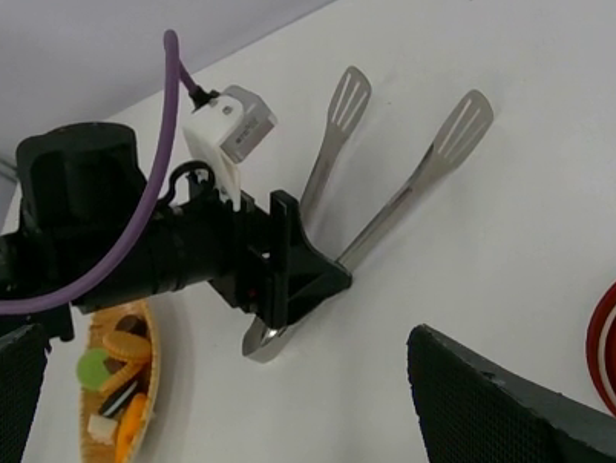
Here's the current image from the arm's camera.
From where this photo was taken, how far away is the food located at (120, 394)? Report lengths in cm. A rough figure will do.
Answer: Close to 53 cm.
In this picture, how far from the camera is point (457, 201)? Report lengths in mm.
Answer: I'd estimate 461 mm.
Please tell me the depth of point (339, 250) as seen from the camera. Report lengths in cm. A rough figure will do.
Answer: It's 50 cm away.
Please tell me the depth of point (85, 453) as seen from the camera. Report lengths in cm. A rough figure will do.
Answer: That's 52 cm.
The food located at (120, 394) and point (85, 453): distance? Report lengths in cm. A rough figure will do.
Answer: 6 cm
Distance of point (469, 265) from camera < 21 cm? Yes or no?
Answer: No.
